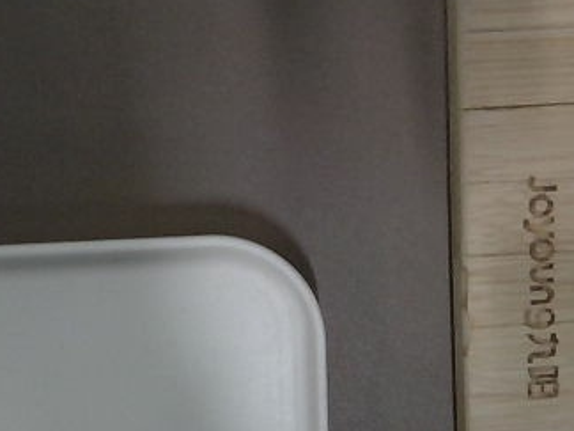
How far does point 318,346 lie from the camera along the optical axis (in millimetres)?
265

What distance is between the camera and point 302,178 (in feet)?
0.86

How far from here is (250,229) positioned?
10.42 inches

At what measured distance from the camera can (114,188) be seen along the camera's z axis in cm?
26.1

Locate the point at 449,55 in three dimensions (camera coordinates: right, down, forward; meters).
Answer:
(0.050, -0.049, 0.250)

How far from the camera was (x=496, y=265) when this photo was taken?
252mm

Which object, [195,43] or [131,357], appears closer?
[195,43]

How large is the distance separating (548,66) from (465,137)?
32 millimetres

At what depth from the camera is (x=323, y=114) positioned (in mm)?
257

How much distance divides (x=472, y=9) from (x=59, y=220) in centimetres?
14.4

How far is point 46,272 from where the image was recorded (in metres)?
0.27

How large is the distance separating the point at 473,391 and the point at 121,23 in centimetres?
15.9

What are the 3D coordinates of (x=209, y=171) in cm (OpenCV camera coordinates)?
(-2.5, -1.4, 26.0)

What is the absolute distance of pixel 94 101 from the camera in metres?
0.26

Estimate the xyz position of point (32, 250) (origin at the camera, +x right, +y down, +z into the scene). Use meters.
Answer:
(-0.081, 0.011, 0.264)

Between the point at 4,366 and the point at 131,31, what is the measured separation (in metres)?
0.12

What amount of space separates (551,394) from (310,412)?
7.8 centimetres

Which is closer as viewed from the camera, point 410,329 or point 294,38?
point 294,38

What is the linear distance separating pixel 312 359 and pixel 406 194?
0.06 metres

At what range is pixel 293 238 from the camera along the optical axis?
266 mm
